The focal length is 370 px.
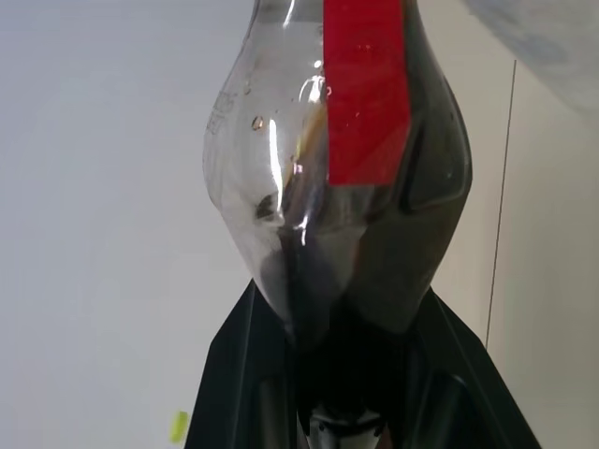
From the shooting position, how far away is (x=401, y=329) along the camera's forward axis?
6.7cm

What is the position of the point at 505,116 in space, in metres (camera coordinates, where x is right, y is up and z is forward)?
(0.171, 0.091, 0.300)

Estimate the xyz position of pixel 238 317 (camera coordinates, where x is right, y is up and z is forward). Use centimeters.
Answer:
(-1.1, -1.7, 6.8)

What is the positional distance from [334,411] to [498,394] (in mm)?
28

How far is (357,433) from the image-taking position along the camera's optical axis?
7.0 centimetres

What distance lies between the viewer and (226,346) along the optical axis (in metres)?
0.063

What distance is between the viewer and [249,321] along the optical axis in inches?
2.62

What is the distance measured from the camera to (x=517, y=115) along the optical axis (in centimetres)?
29.2

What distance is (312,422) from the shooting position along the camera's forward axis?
71mm

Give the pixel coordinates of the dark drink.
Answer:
(426, 225)

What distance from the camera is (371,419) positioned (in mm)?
70

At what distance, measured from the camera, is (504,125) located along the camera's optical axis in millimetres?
297

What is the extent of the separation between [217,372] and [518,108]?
0.325 meters
